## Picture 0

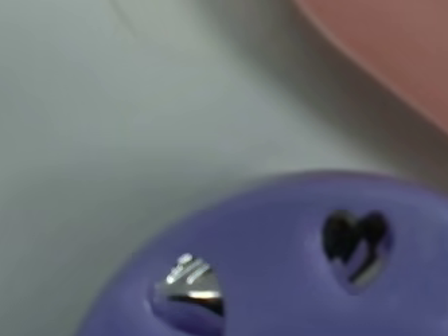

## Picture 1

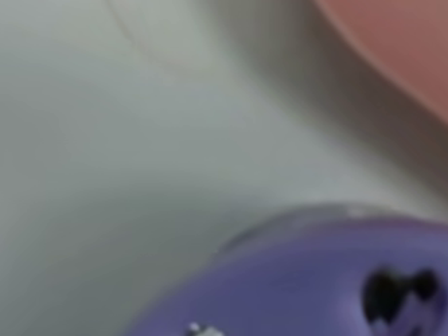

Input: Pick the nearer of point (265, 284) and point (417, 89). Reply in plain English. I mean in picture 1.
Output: Point (265, 284).
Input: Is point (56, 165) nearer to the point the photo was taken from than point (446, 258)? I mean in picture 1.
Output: no
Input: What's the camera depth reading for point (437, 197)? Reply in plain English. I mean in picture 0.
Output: It's 97 mm away.
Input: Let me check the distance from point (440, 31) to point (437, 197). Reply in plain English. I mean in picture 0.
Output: About 58 mm apart.
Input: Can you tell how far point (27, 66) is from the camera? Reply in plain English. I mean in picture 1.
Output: I'd say 131 mm.
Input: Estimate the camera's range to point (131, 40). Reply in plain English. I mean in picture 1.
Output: 128 mm from the camera.
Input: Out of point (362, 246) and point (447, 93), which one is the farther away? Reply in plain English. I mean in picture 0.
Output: That's point (447, 93).
